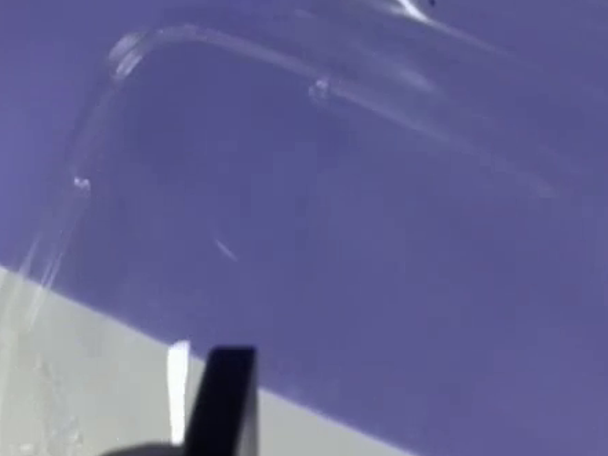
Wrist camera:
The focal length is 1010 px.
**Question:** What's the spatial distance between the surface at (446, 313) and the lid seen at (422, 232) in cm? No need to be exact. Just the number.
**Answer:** 2

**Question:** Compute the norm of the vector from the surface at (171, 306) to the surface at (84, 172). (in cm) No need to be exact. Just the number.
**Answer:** 5

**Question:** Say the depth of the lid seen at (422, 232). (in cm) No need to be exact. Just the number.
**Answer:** 25

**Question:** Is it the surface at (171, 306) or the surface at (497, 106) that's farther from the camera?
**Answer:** surface at (171, 306)

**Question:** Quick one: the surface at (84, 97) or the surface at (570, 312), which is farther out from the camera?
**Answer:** surface at (84, 97)

